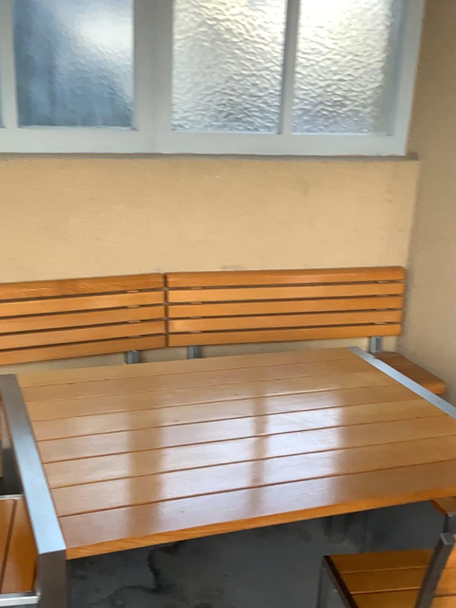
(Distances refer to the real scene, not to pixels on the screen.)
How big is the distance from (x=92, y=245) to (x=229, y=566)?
1318 mm

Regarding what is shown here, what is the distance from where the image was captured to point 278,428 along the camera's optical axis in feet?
6.20

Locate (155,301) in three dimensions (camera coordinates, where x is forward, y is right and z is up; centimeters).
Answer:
(302, -29, 1)

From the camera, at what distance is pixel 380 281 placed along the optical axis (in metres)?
3.30

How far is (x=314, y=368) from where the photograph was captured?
2293mm

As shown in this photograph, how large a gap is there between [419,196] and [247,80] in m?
0.88

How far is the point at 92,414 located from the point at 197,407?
281 mm

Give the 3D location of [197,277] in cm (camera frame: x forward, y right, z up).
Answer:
(307, -12, 11)

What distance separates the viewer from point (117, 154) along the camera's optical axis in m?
2.87

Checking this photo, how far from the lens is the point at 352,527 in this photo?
270 cm

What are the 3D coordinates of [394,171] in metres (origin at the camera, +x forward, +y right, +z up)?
(3.26, 0.72, 0.57)

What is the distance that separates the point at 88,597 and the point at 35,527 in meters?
0.98

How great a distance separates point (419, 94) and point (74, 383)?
6.48 ft

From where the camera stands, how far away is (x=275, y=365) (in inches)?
90.9

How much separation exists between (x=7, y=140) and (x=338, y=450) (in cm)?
170

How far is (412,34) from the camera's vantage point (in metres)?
3.26

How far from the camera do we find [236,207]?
10.1 feet

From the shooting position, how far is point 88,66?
2.91 m
